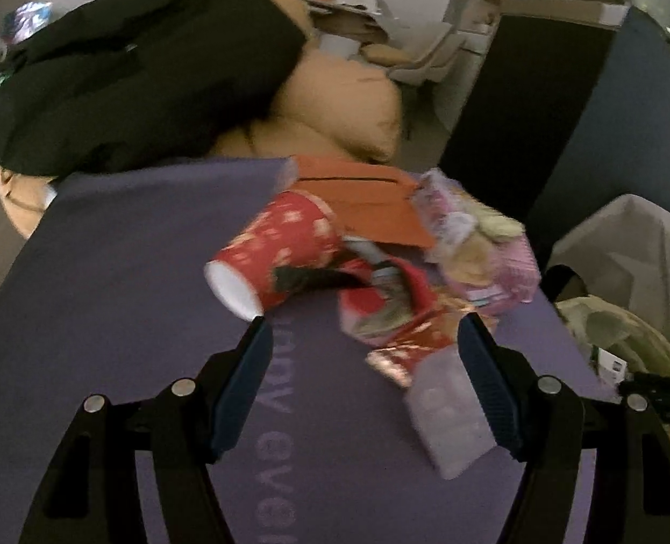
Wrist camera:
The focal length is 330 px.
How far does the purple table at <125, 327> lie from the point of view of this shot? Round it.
20 centimeters.
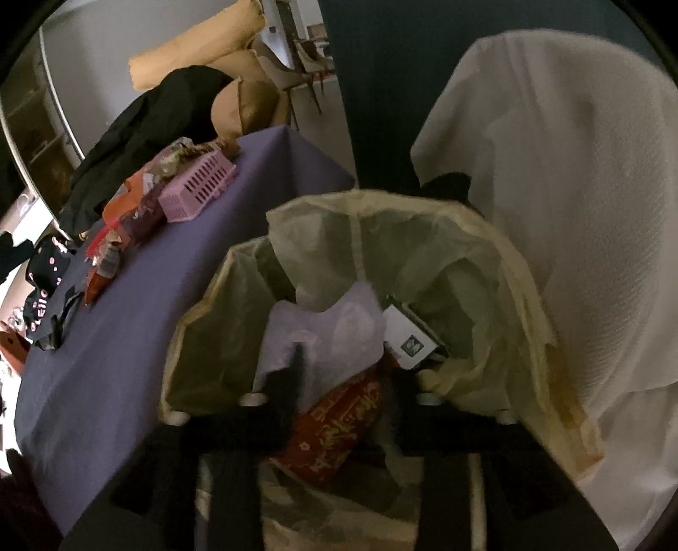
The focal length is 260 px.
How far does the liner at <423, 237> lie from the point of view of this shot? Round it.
18 centimeters.
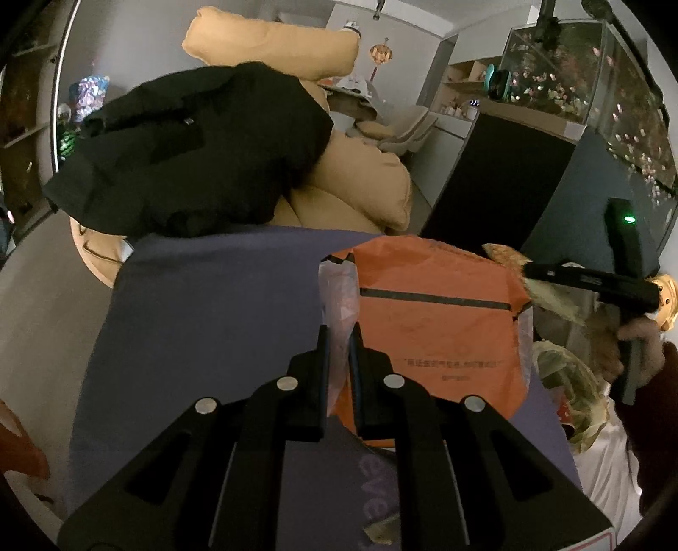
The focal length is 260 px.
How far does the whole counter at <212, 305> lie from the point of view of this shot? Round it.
25 centimeters.
